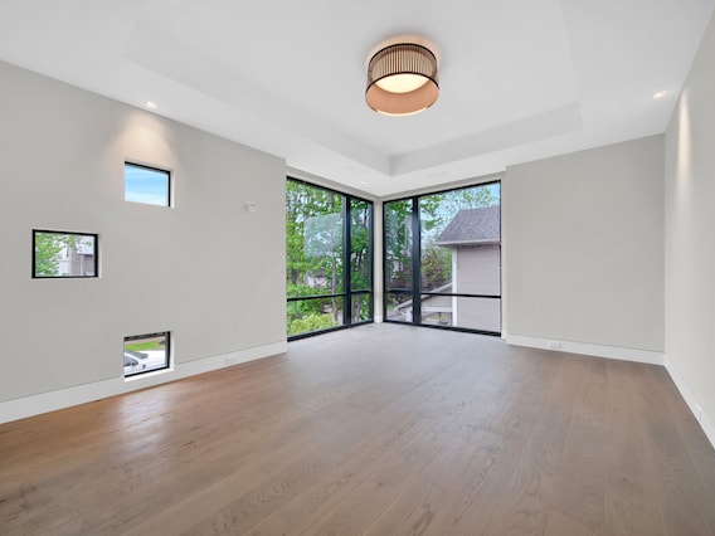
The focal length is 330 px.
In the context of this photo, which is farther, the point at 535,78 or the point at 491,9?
the point at 535,78

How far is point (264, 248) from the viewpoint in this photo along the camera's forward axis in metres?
4.52

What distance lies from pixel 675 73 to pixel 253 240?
454cm

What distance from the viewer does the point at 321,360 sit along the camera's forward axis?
434cm

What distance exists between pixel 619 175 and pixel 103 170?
236 inches

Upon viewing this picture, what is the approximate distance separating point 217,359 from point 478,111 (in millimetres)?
4409

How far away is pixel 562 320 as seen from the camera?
4902 mm

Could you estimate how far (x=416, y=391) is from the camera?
326 cm

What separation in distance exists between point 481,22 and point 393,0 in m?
0.74

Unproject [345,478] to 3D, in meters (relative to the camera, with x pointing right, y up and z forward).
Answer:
(-0.08, -1.23, 1.89)

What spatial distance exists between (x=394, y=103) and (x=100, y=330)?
353cm

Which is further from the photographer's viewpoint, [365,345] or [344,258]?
[344,258]

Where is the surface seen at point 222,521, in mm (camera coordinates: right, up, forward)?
(-657, -1220, 1534)

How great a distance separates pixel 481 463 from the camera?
6.79 ft

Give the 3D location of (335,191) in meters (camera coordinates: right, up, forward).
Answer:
(-0.45, 1.48, 6.30)

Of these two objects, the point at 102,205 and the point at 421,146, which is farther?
the point at 421,146

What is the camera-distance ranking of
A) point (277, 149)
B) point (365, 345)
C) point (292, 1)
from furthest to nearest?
point (365, 345) → point (277, 149) → point (292, 1)

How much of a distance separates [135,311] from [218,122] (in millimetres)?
2215

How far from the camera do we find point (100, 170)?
9.57ft

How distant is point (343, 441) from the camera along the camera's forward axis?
2.31 m

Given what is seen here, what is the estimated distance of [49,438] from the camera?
2.24 m

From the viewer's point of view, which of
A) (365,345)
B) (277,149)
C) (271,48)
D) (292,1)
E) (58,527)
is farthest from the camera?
(365,345)

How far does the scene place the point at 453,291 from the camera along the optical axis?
6.36 m
